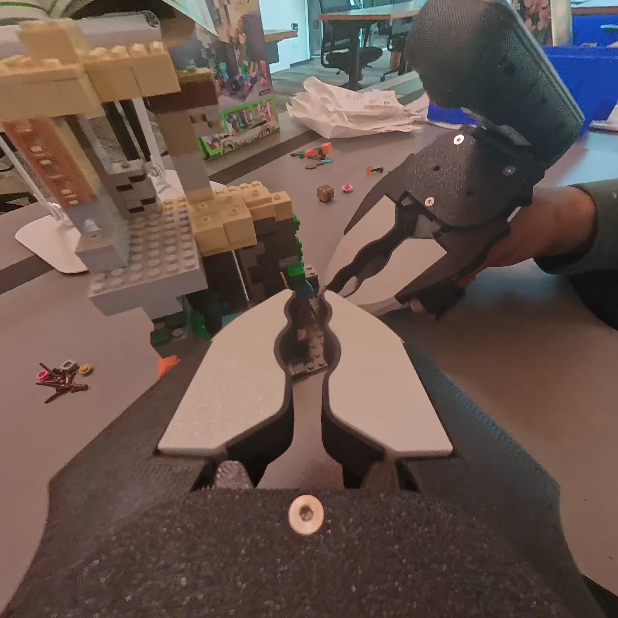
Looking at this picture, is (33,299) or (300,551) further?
(33,299)

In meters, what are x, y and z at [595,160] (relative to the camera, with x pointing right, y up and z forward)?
(0.411, 0.210, 0.418)

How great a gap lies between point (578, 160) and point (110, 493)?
24.42 inches

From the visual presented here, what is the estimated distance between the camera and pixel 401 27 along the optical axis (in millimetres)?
2664

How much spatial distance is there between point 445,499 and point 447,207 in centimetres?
16.6

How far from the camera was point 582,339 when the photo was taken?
0.687 feet

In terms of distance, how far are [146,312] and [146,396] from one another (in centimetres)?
8.0

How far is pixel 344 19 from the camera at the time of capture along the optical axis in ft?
8.558

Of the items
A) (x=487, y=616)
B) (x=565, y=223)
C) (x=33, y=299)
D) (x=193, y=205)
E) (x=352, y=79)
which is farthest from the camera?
(x=352, y=79)

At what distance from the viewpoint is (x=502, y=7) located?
0.098m

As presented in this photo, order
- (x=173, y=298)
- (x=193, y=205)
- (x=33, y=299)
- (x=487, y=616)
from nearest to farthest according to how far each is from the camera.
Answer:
(x=487, y=616)
(x=173, y=298)
(x=193, y=205)
(x=33, y=299)

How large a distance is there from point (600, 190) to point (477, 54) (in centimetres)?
16.7

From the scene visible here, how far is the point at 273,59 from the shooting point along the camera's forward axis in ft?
5.965

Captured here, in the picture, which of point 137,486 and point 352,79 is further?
point 352,79

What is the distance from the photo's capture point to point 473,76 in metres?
0.110

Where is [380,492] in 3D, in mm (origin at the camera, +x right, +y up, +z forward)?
(13, -33, 51)

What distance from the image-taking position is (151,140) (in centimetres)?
38.7

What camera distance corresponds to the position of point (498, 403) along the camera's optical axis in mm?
180

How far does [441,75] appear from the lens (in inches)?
4.51

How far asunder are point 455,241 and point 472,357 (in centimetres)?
8.7

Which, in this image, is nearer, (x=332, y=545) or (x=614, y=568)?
(x=332, y=545)

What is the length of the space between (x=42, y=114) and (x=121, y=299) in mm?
72

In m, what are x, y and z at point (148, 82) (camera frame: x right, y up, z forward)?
(-0.068, 0.094, 0.125)
